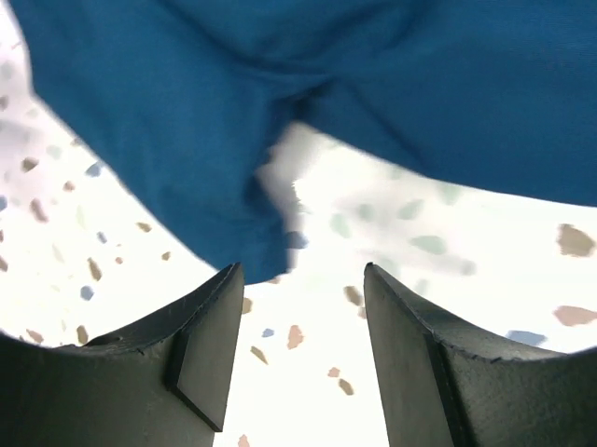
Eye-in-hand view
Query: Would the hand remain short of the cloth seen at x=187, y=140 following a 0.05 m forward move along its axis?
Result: yes
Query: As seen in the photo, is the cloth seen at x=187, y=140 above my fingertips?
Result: yes
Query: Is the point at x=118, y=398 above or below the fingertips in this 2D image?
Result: below
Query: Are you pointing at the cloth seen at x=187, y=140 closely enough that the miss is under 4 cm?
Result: no
